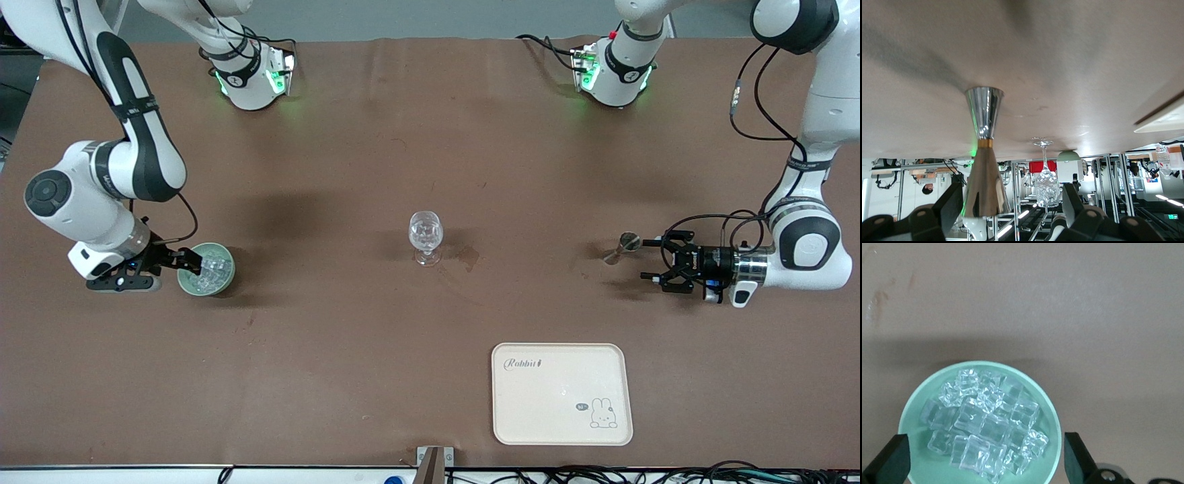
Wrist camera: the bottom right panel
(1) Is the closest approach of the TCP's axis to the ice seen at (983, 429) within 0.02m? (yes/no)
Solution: no
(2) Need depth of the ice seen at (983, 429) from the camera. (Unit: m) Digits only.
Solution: 0.252
